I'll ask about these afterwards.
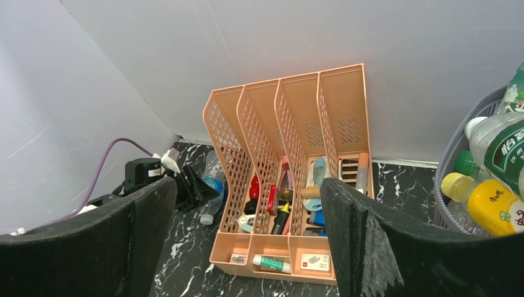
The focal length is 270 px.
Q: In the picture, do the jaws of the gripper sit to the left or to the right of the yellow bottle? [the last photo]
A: left
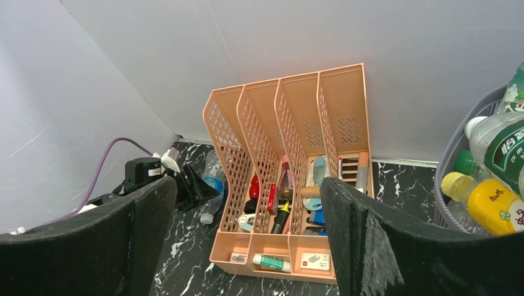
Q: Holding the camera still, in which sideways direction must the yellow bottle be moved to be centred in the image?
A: left
